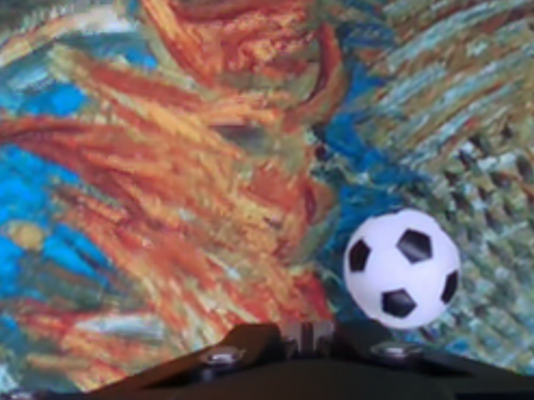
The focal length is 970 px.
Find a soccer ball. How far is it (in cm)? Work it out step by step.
Position in the image: (401, 249)
Endpoints: (344, 269), (457, 269)
Span in the image = 457 - 344 = 113 px
Physical span: about 3.3 cm
Distance from the camera = focal length * physical span / span in the image = 970 * 3.3 / 113 = 28.3 cm
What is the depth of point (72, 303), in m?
0.319
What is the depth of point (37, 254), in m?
0.319
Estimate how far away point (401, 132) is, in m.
0.316
